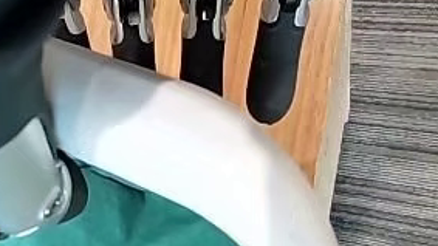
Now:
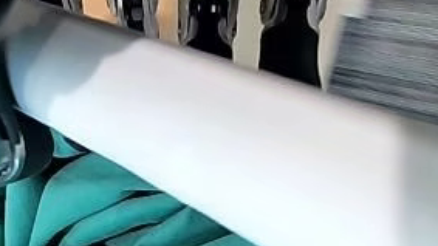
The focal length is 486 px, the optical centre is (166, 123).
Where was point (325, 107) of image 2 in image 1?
moved
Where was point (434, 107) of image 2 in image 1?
[428, 212]
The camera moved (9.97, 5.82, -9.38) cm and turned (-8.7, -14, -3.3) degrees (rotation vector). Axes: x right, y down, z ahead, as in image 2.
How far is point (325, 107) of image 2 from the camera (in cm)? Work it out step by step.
Match in image 1: it moved, so can't triangulate
Depth ≈ 6.1 cm
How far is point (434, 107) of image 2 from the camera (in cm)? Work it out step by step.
Match in image 1: (428, 212)
Lens distortion: small
Corrected for the turn = (428, 212) rotated by (8.7, 14, 3.3) degrees = (596, 167)
Disparity in x = 596 − 434 = 162 px
Pixels from centre = 596 − 166 = 430 px
Depth = (focal length × move right − pixels from centre × move ahead) ÷ disparity = (486 × 9.97 − 430 × (-9.38)) ÷ 162 = (4845.42 − (-4033.4)) ÷ 162 = 8878.82 ÷ 162 = 54.8 cm
